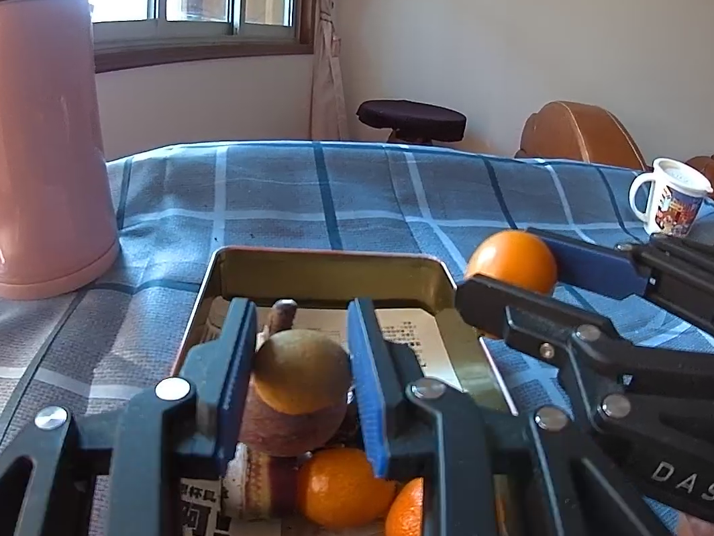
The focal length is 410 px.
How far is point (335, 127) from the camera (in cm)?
246.6
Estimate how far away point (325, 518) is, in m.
0.12
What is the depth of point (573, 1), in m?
1.82
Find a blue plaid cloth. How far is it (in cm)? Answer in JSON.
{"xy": [447, 185], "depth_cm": 43.4}
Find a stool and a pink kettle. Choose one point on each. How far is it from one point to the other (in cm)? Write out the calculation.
Stool: at (411, 121), depth ≈ 200.3 cm
Pink kettle: at (35, 144), depth ≈ 24.2 cm
Difference in the image plane ≈ 84.0 cm
Depth difference = 200.3 - 24.2 = 176.1 cm
Distance = √(difference in the image plane² + depth difference²) = √(84.0² + 176.1²) = 195.1 cm
